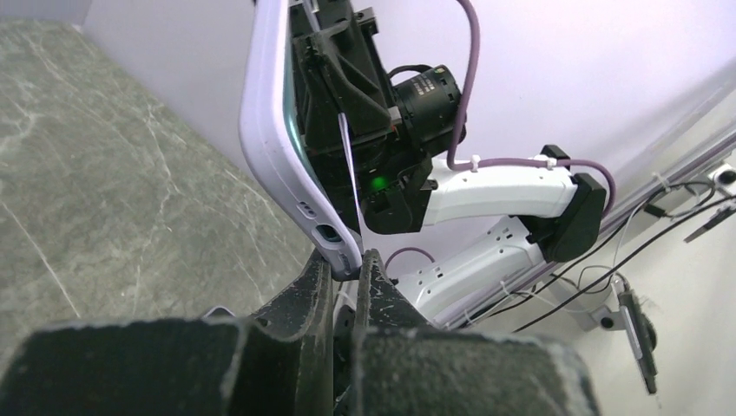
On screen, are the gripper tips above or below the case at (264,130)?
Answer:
below
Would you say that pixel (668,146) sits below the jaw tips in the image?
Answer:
no
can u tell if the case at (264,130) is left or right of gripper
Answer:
left
